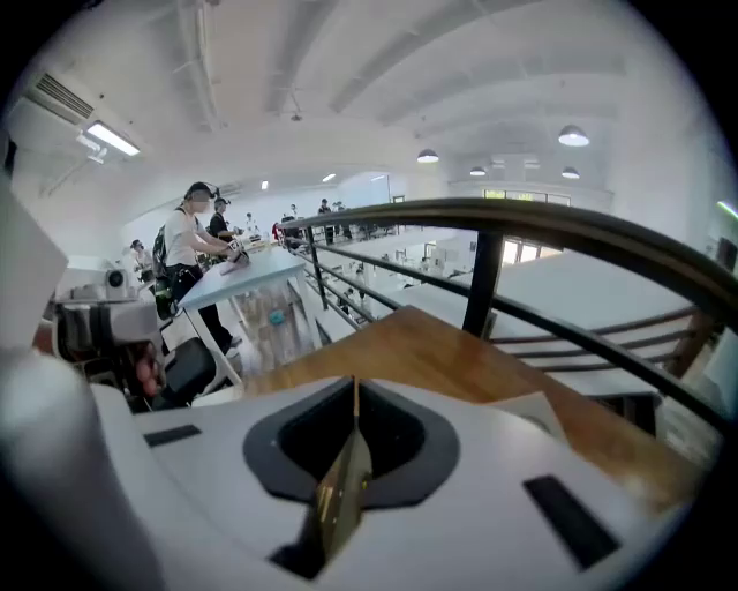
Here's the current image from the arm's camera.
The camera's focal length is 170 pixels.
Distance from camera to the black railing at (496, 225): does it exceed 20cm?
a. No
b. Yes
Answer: b. Yes
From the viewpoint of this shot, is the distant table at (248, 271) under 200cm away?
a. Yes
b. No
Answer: a. Yes
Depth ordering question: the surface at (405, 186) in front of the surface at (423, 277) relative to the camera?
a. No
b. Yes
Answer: a. No
